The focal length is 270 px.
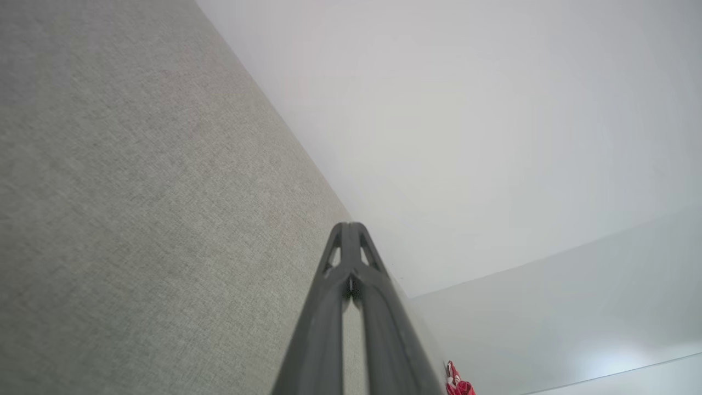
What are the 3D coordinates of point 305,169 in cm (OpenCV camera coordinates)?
(-5.9, -2.6, 35.9)

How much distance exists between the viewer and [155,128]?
19.3 cm

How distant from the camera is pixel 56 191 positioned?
0.13 meters

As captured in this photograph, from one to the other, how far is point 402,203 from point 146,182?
56.3 cm

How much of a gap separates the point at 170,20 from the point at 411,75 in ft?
1.25

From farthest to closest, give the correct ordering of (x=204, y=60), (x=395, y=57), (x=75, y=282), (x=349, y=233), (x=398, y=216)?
(x=398, y=216)
(x=395, y=57)
(x=204, y=60)
(x=75, y=282)
(x=349, y=233)

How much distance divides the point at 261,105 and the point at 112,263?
252mm

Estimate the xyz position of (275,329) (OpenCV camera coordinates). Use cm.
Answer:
(-5.7, 10.9, 20.5)

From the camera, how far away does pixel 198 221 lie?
0.19 metres

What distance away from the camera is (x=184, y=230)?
178 mm

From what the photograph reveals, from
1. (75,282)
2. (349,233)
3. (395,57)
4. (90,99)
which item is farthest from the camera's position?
(395,57)

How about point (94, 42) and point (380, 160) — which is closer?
point (94, 42)

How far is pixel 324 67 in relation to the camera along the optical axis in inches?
19.96

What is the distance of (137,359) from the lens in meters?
0.13

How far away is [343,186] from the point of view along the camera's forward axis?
651 millimetres

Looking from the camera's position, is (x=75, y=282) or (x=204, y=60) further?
(x=204, y=60)

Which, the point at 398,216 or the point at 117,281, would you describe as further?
the point at 398,216

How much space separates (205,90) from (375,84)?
33.5 cm

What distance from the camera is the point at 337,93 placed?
1.746ft

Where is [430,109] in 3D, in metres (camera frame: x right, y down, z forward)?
(0.160, -0.158, 0.533)

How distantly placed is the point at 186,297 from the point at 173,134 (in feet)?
0.40

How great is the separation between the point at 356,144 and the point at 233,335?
465mm

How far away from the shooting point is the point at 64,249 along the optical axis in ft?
0.40
